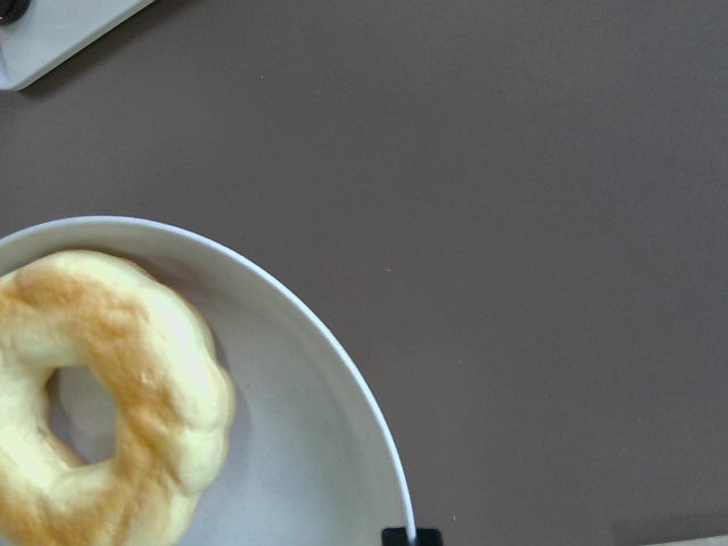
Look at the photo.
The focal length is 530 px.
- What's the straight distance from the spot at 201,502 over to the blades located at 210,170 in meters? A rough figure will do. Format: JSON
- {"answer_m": null}
- Can you see a donut? Format: JSON
- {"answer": true}
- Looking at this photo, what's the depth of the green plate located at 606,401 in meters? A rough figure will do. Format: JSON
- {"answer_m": null}
